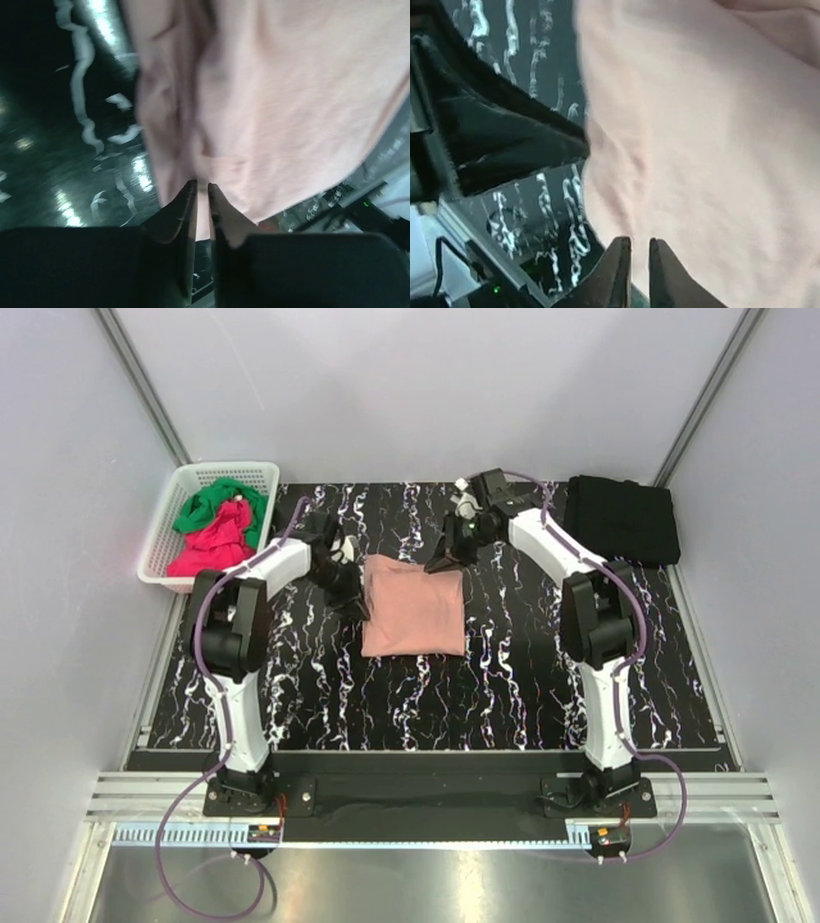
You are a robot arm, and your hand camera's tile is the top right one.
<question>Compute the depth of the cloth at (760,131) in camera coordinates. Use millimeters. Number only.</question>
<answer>180</answer>
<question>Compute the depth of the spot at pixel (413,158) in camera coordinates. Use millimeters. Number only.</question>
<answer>240</answer>
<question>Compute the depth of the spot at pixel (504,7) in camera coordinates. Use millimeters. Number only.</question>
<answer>380</answer>
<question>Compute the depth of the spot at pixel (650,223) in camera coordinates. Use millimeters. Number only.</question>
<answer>273</answer>
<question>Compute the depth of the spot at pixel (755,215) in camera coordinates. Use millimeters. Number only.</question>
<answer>194</answer>
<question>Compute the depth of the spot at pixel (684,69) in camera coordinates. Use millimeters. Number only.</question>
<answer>204</answer>
